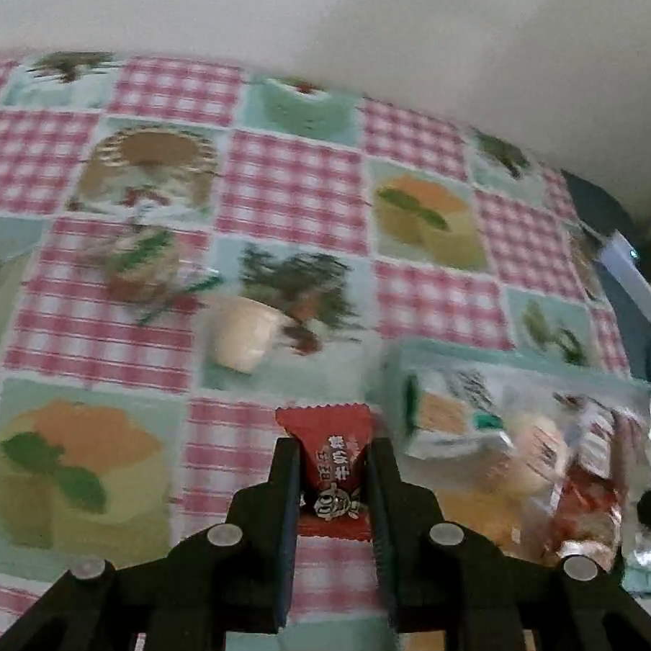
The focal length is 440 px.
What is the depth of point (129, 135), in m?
0.327
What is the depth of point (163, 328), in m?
0.263
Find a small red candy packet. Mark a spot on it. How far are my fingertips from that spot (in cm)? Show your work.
Where the fingertips would meet: at (326, 454), depth ≈ 13.1 cm
Small red candy packet: at (335, 436), depth ≈ 12.3 cm
Ahead = object depth − fingertip depth = 12.3 − 13.1 = -0.8 cm
Right of the fingertips ≈ 0.3 cm
Down from the fingertips ≈ -0.7 cm
Distance = √(ahead² + right² + down²) = √((-0.8)² + 0.3² + (-0.7)²) = 1.1 cm
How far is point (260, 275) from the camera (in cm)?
30.4
